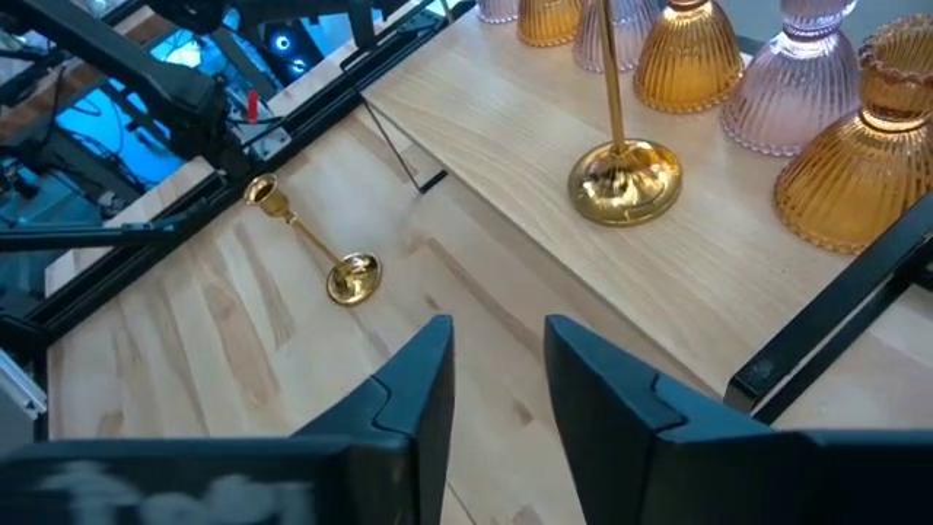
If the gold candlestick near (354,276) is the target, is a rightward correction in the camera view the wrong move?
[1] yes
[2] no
1
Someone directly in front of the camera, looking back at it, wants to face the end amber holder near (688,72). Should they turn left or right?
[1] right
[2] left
2
